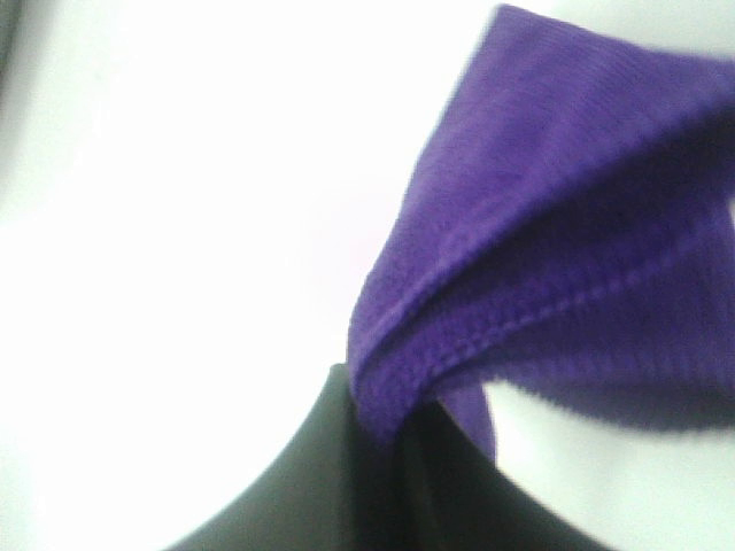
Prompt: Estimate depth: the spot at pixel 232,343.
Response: Approximately 12.2 in

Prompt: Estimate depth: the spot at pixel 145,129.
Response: Approximately 12.7 in

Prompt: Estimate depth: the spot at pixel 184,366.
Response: Approximately 12.6 in

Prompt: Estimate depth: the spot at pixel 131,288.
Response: Approximately 13.0 in

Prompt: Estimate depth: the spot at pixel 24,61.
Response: Approximately 13.8 in

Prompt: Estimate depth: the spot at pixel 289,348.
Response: Approximately 11.8 in

